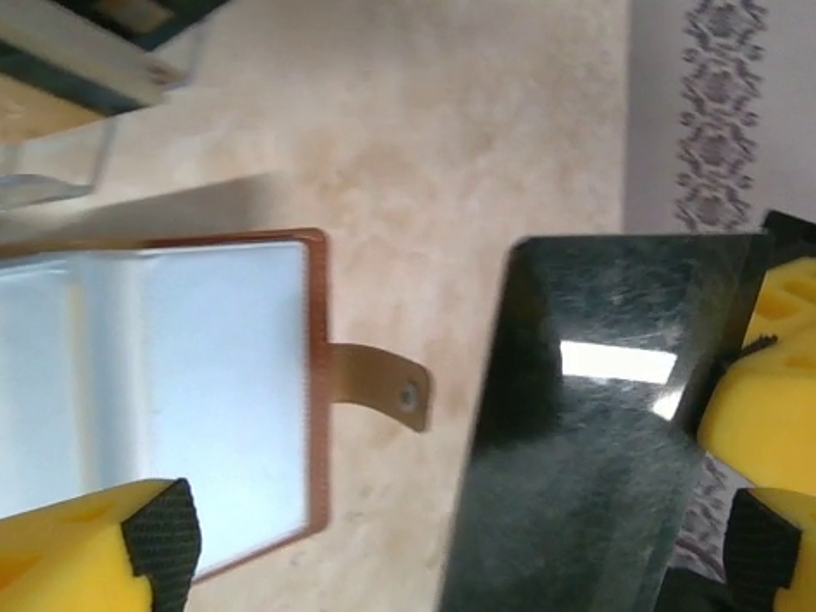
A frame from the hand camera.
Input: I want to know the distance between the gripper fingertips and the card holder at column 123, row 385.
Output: 117 mm
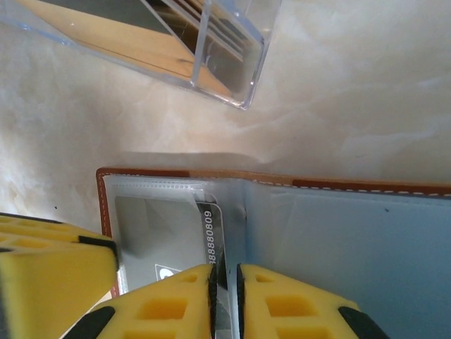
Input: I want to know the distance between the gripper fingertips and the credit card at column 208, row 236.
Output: 15 mm
